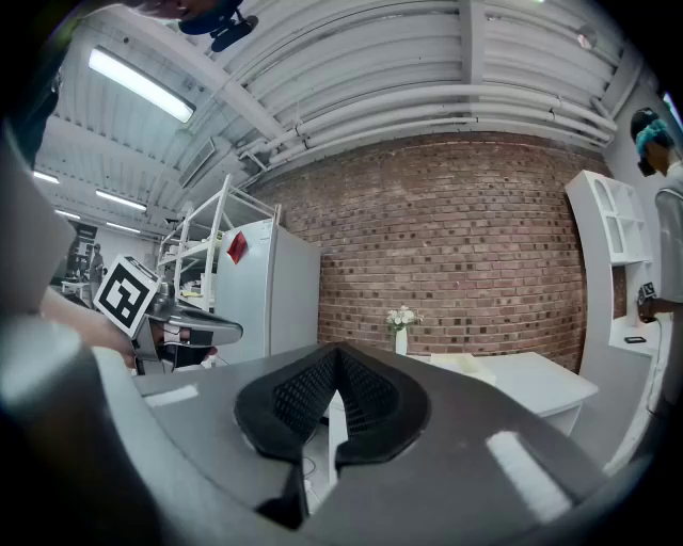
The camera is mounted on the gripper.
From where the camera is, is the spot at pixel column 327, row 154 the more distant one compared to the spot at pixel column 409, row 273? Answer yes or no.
Yes.
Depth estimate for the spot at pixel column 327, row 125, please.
113 cm.
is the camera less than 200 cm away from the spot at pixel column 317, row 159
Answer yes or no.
Yes.
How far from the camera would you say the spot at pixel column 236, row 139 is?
143 cm.
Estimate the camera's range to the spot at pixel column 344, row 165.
138 cm.
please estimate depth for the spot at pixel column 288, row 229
153 cm.
